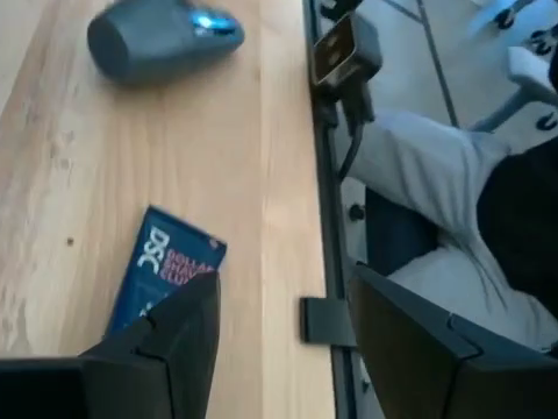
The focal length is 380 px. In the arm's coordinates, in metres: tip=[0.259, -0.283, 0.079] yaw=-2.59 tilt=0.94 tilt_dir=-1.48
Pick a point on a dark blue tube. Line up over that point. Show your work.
Dark blue tube: at (163, 277)
Going straight down, the gripper lands at: (173, 325)
Offset right in the picture ≈ -0.011 m
Offset up in the picture ≈ 0.018 m
Picture right, in the arm's axes = (cos(yaw), sin(yaw)) = (cos(-2.59), sin(-2.59)) = (-0.852, -0.524)
Picture up, in the arm's axes = (-sin(yaw), cos(yaw)) = (0.524, -0.852)
Move = offset right * picture right + offset up * picture up = -0.011 * (-0.852, -0.524) + 0.018 * (0.524, -0.852) = (0.019, -0.010) m
New position = tip + move = (0.259, -0.283) + (0.019, -0.010) = (0.278, -0.293) m
Distance to move = sqrt(0.019^2 + (-0.010)^2) = 0.021 m
Lined up to begin with (within 0.02 m)? 0.021 >= 0.02, so no
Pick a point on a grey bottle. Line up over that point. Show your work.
Grey bottle: at (157, 37)
Going straight down, the gripper lands at: (173, 325)
Offset right in the picture ≈ -0.035 m
Offset up in the picture ≈ 0.133 m
Picture right, in the arm's axes = (cos(yaw), sin(yaw)) = (cos(-2.59), sin(-2.59)) = (-0.852, -0.524)
Picture up, in the arm's axes = (-sin(yaw), cos(yaw)) = (0.524, -0.852)
Move = offset right * picture right + offset up * picture up = -0.035 * (-0.852, -0.524) + 0.133 * (0.524, -0.852) = (0.100, -0.095) m
New position = tip + move = (0.259, -0.283) + (0.100, -0.095) = (0.359, -0.378) m
Distance to move = sqrt(0.100^2 + (-0.095)^2) = 0.138 m
Lined up to begin with (within 0.02 m)? 0.138 >= 0.02, so no
